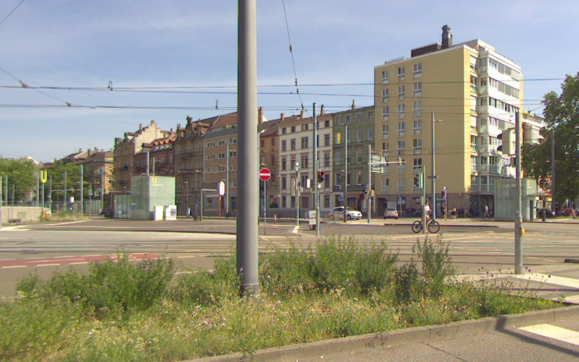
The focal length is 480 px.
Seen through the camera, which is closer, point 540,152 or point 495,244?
point 495,244

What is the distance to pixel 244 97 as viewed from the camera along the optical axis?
634cm

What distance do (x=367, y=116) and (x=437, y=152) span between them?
1466 cm

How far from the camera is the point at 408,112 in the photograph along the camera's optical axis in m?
70.1

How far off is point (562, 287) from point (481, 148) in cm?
6282

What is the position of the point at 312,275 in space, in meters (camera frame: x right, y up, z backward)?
(0.39, -1.45, -7.60)

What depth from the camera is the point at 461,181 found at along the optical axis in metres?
63.3

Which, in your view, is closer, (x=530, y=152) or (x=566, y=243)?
(x=566, y=243)

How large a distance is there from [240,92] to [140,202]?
44.2 metres

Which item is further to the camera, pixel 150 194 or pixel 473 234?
pixel 150 194

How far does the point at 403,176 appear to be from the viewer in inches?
2769

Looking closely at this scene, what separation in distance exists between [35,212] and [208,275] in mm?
42088

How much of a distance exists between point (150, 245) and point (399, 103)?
198 feet

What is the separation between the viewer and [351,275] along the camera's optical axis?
7.29 m

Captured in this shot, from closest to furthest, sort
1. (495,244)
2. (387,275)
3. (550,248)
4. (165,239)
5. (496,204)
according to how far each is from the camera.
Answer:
(387,275), (550,248), (495,244), (165,239), (496,204)

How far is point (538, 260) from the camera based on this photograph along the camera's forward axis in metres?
11.6

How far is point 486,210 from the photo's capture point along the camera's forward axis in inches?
2303

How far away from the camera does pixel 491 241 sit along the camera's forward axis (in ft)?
56.8

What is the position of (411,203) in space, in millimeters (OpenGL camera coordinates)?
(18197, -3113, -69234)

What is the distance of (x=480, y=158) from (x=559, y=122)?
1144cm

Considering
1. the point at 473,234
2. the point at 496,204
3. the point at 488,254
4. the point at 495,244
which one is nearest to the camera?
the point at 488,254

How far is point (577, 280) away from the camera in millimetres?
8407

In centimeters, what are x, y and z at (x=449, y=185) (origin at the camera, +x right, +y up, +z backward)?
(2224, -60, -6452)
